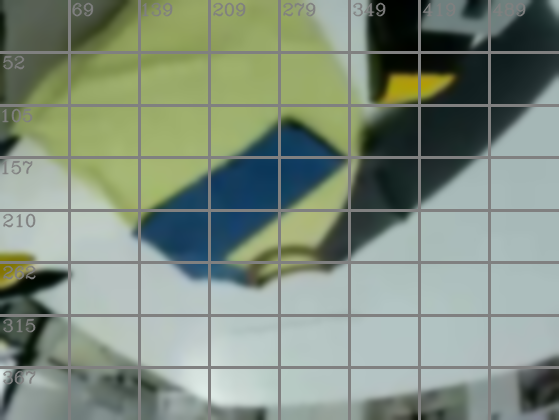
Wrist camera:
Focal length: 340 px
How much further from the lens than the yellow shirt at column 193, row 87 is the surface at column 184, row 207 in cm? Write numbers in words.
twelve centimetres
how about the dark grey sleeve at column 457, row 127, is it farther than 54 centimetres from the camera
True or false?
false
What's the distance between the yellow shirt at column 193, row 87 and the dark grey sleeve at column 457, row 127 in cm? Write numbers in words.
twenty-eight centimetres
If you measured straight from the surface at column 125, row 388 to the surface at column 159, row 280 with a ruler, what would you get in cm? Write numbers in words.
three hundred thirty-seven centimetres
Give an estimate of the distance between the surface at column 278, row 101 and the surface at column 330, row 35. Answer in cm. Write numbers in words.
nine centimetres
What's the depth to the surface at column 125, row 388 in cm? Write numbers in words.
three hundred five centimetres
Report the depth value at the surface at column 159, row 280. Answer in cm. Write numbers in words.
fifty-seven centimetres
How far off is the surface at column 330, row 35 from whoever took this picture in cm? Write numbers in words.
twenty-eight centimetres
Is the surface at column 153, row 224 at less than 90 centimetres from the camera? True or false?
true
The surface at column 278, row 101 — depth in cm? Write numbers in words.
thirty-three centimetres
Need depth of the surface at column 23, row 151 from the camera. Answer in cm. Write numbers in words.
thirty-seven centimetres
